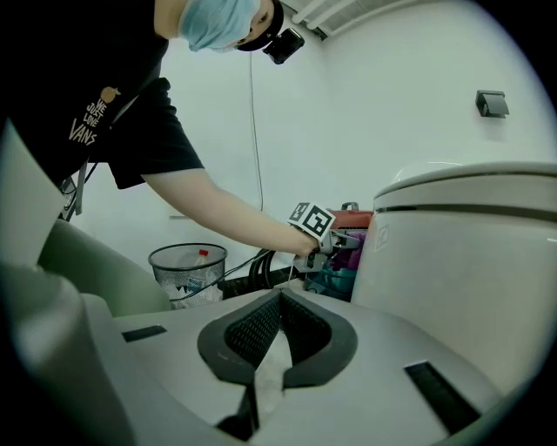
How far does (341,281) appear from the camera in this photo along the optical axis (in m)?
0.487

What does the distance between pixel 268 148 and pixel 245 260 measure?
0.564 meters

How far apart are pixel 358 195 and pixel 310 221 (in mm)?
713

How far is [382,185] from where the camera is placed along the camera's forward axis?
0.667m

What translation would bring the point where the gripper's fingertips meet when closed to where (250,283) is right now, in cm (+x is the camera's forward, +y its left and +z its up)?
(41.0, 12.1, -20.9)

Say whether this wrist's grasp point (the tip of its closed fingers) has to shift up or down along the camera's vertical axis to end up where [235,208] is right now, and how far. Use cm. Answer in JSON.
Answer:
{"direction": "up", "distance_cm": 7.8}

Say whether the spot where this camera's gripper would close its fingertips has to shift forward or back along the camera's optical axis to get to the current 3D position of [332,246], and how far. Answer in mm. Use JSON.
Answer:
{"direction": "forward", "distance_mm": 189}

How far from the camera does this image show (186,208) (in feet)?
0.719

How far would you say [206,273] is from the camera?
0.391 metres

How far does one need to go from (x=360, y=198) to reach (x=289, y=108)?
727 mm

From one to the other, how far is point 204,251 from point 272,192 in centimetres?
41.4

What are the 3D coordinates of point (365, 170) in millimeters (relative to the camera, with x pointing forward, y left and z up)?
(740, -556, 334)

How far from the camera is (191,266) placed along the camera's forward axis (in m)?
0.380

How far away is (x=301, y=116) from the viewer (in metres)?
0.712

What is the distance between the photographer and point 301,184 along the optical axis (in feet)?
2.471

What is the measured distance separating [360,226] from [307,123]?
73.3 cm

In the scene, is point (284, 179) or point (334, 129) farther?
point (334, 129)

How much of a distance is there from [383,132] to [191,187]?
1029mm

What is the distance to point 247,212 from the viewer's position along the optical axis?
26.0 centimetres

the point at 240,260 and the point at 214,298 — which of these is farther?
the point at 240,260

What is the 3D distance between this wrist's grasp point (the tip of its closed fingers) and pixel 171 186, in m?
0.239

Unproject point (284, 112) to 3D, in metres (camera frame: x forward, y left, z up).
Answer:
(0.643, -0.020, 0.637)

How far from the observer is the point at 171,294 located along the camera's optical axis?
0.291 m

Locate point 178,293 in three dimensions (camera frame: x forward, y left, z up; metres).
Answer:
(0.295, 0.293, -0.206)

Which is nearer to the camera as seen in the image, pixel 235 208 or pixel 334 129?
pixel 235 208

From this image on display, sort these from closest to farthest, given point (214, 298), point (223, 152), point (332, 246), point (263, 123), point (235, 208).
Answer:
point (235, 208), point (332, 246), point (214, 298), point (223, 152), point (263, 123)

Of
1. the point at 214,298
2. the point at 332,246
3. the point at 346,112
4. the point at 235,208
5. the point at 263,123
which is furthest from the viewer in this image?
the point at 346,112
